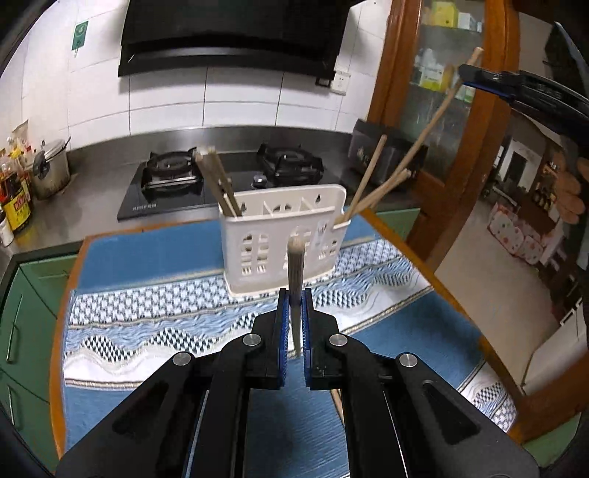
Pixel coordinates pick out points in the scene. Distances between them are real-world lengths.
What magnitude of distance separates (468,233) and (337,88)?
263.8 centimetres

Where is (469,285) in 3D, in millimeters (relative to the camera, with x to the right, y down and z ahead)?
(1591, 441, 1613)

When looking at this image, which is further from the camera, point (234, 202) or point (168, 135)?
point (168, 135)

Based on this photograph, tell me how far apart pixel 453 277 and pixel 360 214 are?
5.474 feet

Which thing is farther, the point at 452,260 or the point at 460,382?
the point at 452,260

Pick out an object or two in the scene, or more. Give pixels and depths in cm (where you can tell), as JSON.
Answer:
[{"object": "white holder", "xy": [284, 239]}, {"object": "blue cloth", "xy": [147, 257], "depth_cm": 35.8}, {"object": "loose chopstick", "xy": [337, 401]}]

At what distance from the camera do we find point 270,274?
328 millimetres

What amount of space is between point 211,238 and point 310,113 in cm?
83.7

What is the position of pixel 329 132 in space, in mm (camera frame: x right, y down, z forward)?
(163, -526, 1048)

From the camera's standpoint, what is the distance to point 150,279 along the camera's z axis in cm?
32.0

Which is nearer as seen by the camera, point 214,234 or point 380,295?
point 380,295

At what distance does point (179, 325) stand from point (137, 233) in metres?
0.261

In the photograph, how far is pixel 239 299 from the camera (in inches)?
12.86

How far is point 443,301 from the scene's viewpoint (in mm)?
372

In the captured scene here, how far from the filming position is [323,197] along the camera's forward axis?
0.360 m

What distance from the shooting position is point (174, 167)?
620 mm

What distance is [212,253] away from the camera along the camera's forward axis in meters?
0.397

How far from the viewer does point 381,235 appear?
536 millimetres
